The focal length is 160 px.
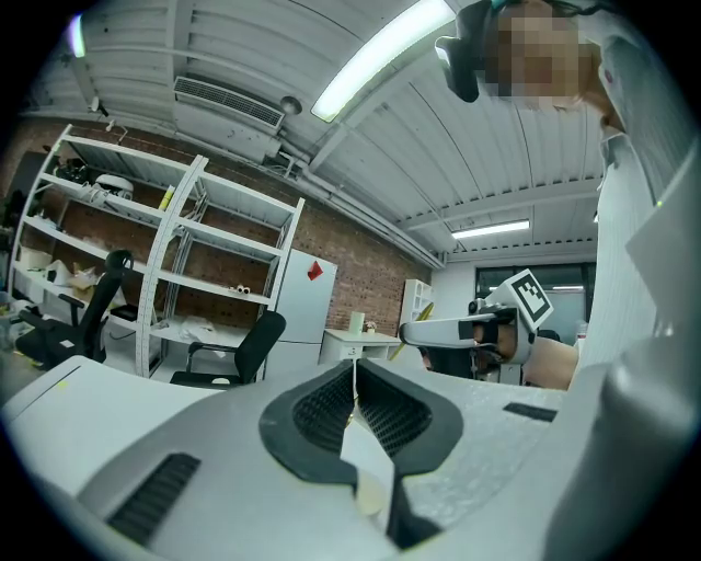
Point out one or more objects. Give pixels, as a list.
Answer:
- yellowish spoon (425, 312)

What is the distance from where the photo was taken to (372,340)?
215.2 cm

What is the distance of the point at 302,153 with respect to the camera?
5.417 ft

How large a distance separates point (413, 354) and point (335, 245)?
2.383m

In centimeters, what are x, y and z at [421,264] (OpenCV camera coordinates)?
(173.5, -31.5, 392.1)

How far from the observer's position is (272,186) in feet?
6.172

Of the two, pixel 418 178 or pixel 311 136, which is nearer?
pixel 311 136

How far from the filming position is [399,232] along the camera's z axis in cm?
274.1

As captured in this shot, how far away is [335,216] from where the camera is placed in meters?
2.469

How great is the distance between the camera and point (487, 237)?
2718 millimetres

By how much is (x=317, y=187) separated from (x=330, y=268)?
112.9cm

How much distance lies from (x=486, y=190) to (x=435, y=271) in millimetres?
2660

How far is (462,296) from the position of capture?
11.374 ft

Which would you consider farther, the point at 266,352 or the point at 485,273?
the point at 485,273

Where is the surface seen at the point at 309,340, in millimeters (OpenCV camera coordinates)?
(-407, 616, 1535)

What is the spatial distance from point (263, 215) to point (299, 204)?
49.1 centimetres

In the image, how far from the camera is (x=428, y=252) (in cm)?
328.4
